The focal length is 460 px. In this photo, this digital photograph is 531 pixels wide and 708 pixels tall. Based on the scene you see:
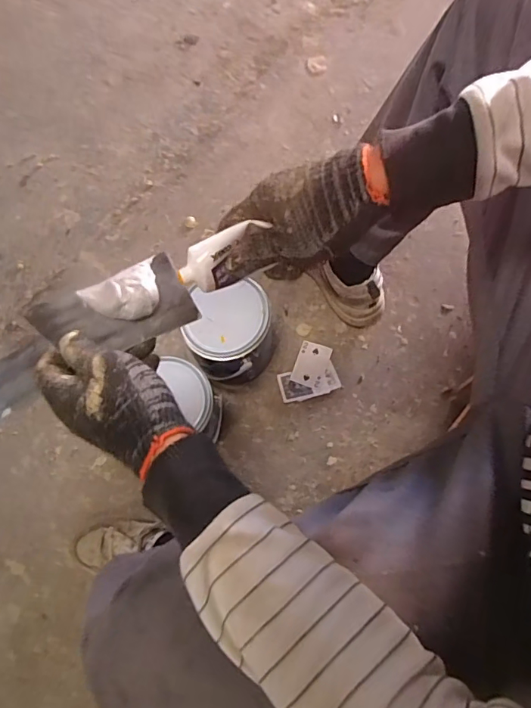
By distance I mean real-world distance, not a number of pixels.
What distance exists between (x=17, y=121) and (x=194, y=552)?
112.9cm

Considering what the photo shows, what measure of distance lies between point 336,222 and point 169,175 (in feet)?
2.479

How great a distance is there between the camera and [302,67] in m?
1.102

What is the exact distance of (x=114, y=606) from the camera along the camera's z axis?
0.295m

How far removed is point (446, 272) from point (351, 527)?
2.182 ft

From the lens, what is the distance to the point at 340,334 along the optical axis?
86.7 centimetres

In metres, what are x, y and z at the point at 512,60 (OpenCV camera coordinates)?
(0.217, -0.260, 0.472)

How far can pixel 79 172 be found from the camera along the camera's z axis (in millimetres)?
1001

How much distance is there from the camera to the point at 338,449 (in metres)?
0.788

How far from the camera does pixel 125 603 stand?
29.6cm

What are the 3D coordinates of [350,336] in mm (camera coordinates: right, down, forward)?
(146, -23, 866)

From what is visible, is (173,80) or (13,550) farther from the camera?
(173,80)

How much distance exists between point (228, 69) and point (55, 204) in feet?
1.637

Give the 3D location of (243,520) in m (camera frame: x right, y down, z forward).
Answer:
(-0.016, 0.107, 0.280)

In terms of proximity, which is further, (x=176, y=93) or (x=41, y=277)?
(x=176, y=93)

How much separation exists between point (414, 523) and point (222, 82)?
1048 mm

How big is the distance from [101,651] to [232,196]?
0.876 meters

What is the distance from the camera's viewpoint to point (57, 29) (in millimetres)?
1130

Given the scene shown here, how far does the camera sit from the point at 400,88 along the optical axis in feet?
2.003

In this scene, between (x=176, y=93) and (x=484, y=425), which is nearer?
(x=484, y=425)

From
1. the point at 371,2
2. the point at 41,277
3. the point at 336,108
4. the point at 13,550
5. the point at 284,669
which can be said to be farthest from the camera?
the point at 371,2

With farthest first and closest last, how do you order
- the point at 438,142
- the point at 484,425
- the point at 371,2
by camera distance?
the point at 371,2 → the point at 484,425 → the point at 438,142

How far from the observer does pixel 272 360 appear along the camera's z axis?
852mm
